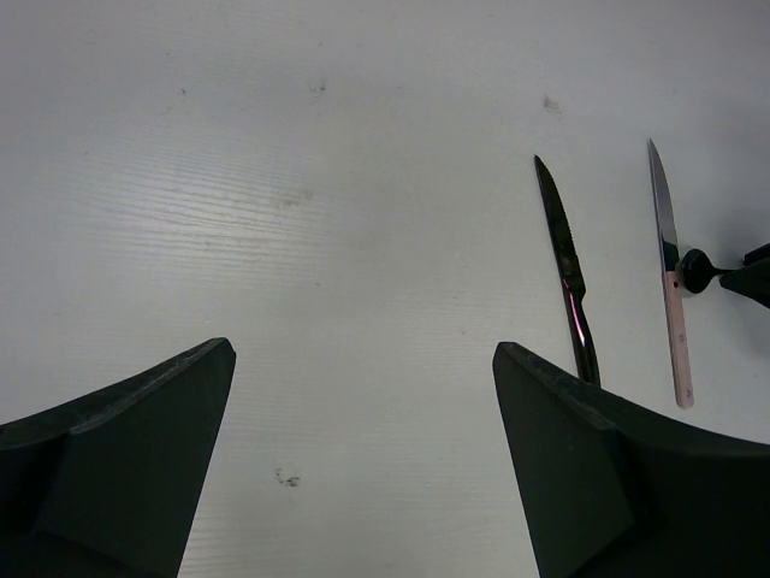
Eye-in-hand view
Query: Is the gripper currently to the right of the black knife located at column 573, row 285, so that it must move left?
Result: No
Query: The black knife located at column 573, row 285 is how far from the camera? (in centimetres) Round it. Digits only.
Result: 37
